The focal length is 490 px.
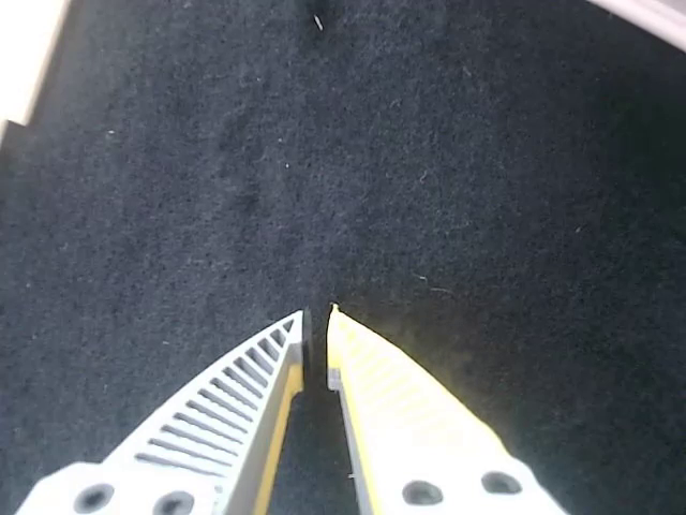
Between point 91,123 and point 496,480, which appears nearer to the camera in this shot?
point 496,480

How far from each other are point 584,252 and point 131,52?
0.144 meters

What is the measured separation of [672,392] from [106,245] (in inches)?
6.43

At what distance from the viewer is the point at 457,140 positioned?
0.462ft

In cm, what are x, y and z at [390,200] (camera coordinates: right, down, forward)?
(1.7, -1.5, 14.0)

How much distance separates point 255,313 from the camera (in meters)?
0.139

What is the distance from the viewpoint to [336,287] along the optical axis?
13.8 centimetres

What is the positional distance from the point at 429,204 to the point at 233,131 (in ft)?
0.201

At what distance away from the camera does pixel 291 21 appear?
0.479ft

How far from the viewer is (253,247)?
14.0cm

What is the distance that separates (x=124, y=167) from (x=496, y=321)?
0.116 metres

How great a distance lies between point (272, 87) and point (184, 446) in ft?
0.334

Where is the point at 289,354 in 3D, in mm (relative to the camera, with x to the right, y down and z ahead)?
(-10, 24, 116)

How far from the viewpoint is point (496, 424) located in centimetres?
13.3

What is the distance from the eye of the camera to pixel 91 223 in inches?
5.64

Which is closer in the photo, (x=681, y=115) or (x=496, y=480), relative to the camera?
(x=496, y=480)

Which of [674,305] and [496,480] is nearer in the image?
[496,480]

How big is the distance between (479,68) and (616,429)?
107 millimetres

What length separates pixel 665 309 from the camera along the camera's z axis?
0.134 metres

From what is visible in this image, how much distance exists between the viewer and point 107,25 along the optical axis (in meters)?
0.149

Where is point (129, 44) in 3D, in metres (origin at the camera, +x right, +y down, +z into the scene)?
(-0.061, -0.062, 0.148)
